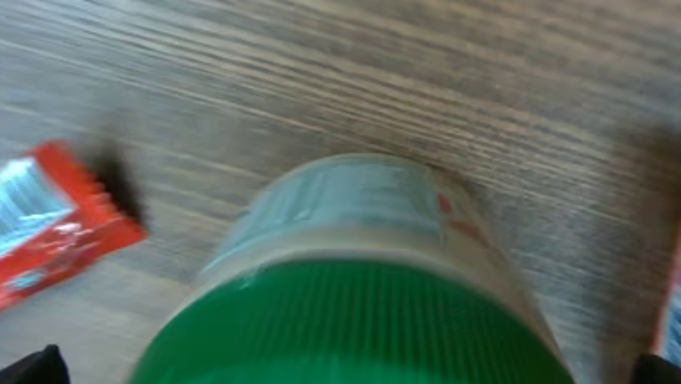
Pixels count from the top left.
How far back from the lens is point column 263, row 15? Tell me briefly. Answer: 12.6 centimeters, roughly.
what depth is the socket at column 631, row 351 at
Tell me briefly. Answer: The camera can't see the socket from here.
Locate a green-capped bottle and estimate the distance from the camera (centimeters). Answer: column 352, row 332, 6.5 centimeters
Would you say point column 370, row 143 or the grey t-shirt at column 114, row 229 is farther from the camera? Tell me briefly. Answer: I can't find the grey t-shirt in this picture.
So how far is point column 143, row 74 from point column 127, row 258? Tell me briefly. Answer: Approximately 4.6 centimeters.
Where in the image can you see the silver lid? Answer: The camera can't see the silver lid from here.
